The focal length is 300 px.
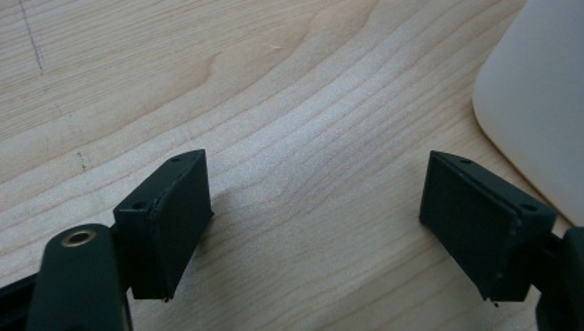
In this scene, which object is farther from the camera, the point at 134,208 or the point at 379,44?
the point at 379,44

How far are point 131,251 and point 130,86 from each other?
9.1 centimetres

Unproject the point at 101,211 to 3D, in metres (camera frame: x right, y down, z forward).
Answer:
(-0.067, 0.016, 0.104)

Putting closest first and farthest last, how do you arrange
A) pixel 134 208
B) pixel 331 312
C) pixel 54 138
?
pixel 134 208, pixel 331 312, pixel 54 138

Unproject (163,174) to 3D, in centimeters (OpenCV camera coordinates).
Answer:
(-3.3, 0.2, 7.6)

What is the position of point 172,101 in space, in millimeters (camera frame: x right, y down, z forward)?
(-50, -27, 125)

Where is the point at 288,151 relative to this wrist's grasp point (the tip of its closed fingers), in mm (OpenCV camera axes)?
(-11, -13, 1)

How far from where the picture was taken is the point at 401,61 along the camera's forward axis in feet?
0.441

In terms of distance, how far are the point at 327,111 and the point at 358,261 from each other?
0.060 m

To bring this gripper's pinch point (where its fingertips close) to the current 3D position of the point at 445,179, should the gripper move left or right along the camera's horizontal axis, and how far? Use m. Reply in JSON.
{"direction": "right", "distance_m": 0.032}

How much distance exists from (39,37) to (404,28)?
176mm

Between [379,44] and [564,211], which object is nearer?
[564,211]

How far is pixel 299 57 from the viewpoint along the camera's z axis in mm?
136

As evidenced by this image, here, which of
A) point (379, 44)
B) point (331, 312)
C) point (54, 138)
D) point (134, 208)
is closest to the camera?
point (134, 208)

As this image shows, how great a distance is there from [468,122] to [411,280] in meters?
0.069

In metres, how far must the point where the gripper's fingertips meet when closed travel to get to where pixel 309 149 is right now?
0.014

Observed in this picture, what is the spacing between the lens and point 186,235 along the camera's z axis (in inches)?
3.04

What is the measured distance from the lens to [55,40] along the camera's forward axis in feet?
0.465

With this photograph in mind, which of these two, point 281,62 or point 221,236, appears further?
point 281,62

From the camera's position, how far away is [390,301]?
9.1 cm

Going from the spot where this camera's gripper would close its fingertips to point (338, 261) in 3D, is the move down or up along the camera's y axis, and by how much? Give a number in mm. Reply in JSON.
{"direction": "down", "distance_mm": 23}

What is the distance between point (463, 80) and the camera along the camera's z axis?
0.129 meters

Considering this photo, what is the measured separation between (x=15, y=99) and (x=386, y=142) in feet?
0.510

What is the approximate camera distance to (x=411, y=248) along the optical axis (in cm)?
9.8

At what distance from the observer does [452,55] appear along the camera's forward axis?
0.446 feet

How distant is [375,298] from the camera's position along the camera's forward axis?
9.2 centimetres

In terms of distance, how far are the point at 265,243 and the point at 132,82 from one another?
9.2 cm
